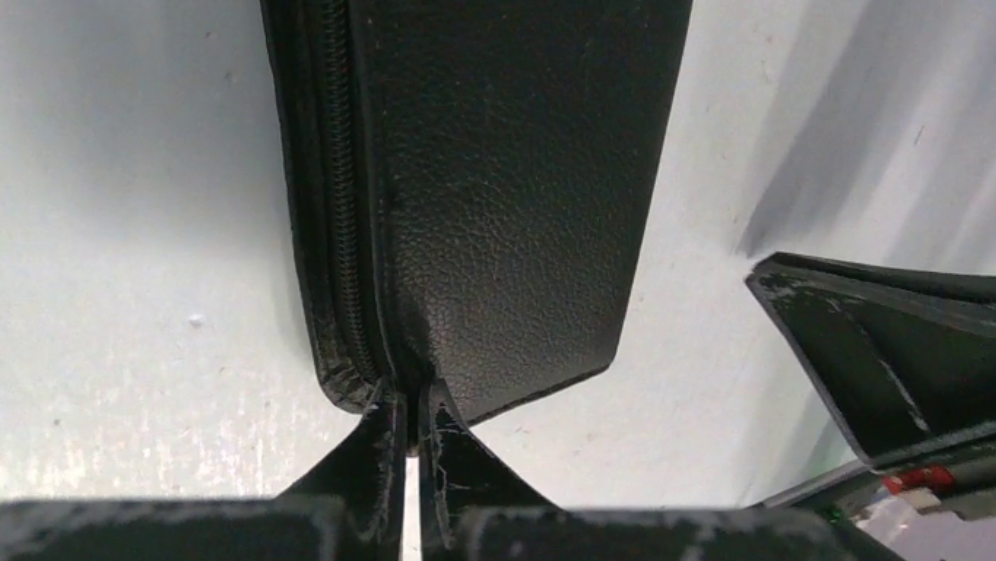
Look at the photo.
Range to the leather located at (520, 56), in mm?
139
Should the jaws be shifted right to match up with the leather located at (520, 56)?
Yes
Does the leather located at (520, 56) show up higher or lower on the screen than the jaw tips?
Higher
